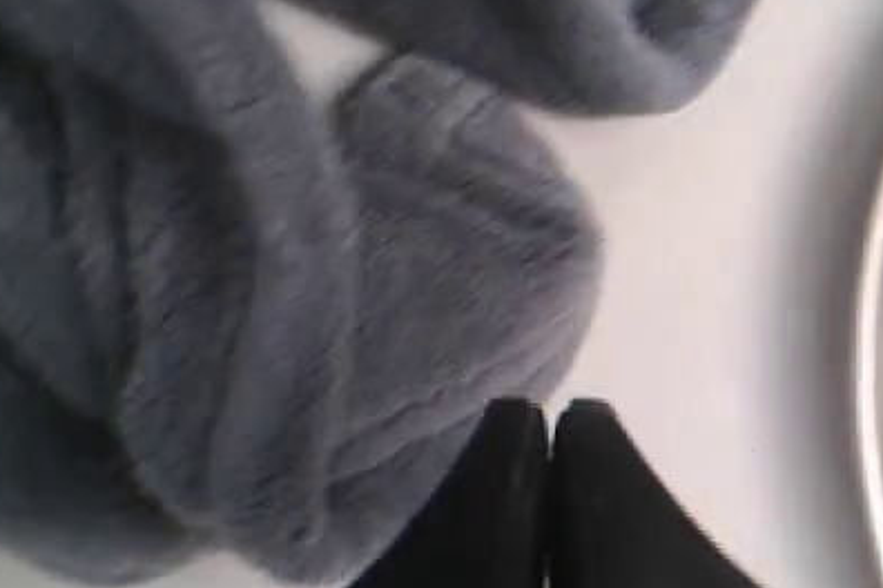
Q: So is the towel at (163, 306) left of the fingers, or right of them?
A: Left, I think.
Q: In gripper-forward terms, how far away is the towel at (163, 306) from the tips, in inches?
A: Approx. 2.7 inches.
